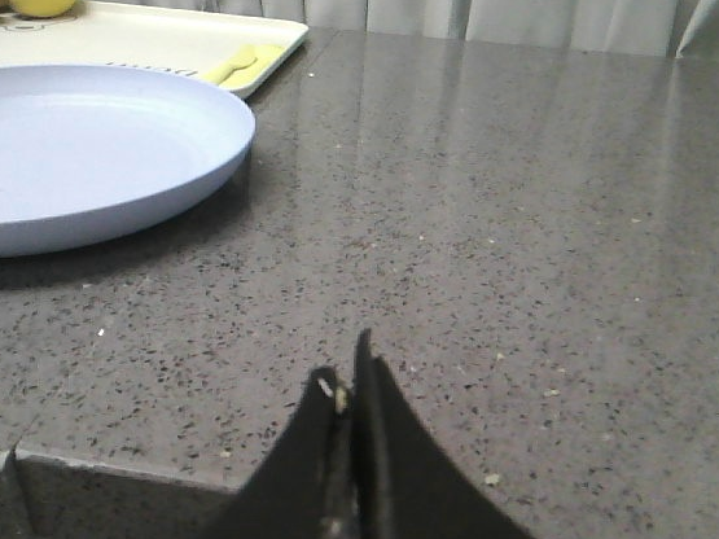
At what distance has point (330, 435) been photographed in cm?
8.9

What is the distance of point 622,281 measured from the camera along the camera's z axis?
0.294 m

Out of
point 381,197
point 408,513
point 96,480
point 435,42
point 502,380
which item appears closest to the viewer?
point 408,513

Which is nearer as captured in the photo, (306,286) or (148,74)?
(306,286)

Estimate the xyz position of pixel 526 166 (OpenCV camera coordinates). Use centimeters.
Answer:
(10.5, -6.5, 40.3)

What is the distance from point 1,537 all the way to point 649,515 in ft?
0.632

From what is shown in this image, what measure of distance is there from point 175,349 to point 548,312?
150 mm

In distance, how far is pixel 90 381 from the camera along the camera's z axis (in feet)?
0.704

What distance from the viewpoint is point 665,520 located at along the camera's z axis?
187 millimetres

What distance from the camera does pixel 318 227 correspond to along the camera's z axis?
1.038 feet

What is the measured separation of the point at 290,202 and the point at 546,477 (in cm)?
19.5

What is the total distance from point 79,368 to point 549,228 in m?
0.231

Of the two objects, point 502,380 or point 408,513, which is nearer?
point 408,513

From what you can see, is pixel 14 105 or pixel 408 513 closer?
pixel 408 513

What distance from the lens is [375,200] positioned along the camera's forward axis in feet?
1.142

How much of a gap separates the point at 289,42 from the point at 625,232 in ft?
1.353

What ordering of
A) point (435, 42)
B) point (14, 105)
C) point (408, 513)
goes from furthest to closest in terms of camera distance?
point (435, 42) → point (14, 105) → point (408, 513)

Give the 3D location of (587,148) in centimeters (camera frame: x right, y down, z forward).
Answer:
(15.5, -8.3, 43.8)

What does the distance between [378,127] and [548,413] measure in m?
0.278

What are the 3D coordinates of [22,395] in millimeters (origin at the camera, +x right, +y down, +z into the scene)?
(-109, 41, 207)

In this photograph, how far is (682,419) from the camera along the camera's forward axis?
0.222 m

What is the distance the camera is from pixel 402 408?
0.096 metres

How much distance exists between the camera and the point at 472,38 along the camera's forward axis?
713 millimetres
